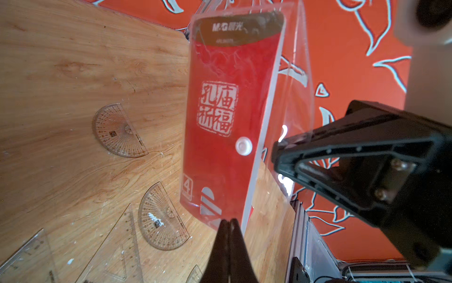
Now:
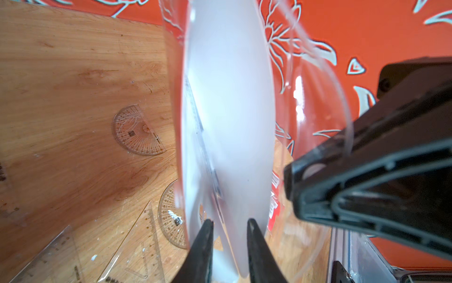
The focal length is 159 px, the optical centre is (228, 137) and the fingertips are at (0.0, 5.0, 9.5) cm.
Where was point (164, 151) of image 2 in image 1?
[146, 153]
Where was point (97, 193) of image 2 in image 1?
[75, 195]
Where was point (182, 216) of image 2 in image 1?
[162, 218]
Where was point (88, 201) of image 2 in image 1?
[64, 204]
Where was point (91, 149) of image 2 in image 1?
[68, 149]
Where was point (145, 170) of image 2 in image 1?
[126, 172]
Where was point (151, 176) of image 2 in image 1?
[132, 178]
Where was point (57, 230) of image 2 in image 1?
[30, 234]
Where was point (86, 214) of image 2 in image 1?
[63, 217]
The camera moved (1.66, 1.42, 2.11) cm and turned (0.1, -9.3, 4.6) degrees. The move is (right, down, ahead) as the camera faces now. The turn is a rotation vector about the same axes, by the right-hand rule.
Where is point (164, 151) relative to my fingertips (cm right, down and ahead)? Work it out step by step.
Match in image 1: (146, 153)
Lens distortion: small
Without the rotation = (146, 153) rotated by (-0.1, 9.3, -4.6) degrees = (178, 157)
Parallax in x = 178 − 164 = 14 px
Pixels from centre = 178 − 228 = -50 px
Depth = (focal length × move right − pixels from centre × move ahead) / parallax = (159 × 1.66 − (-50) × 2.11) / 14 = (263.94 − (-105.5)) / 14 = 369.44 / 14 = 26.4 cm
Right of the camera = (x − centre x) × depth / focal length = (164 − 228) × 26.4 / 159 = -10.6 cm
Down from the camera = (y − centre y) × depth / focal length = (151 − 137) × 26.4 / 159 = 2.3 cm
Offset = (right, down, depth) − fingertips = (-10.6, 2.3, 26.4) − (0.0, 5.0, 9.5) = (-10.6, -2.7, 16.9) cm
Between the fingers? no
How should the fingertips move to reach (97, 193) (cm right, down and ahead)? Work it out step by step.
Match in image 1: (75, 195)
Lens distortion: small
Without the rotation = (75, 195) rotated by (-0.1, 9.3, -4.6) degrees = (122, 198)
Parallax in x = 122 − 97 = 25 px
Pixels from centre = 122 − 228 = -106 px
Depth = (focal length × move right − pixels from centre × move ahead) / parallax = (159 × 1.66 − (-106) × 2.11) / 25 = (263.94 − (-223.66)) / 25 = 487.6 / 25 = 19.5 cm
Right of the camera ≈ -16.2 cm
Down from the camera ≈ 6.5 cm
Offset = (right, down, depth) − fingertips = (-16.2, 6.5, 19.5) − (0.0, 5.0, 9.5) = (-16.2, 1.5, 10.0) cm
Between the fingers? no
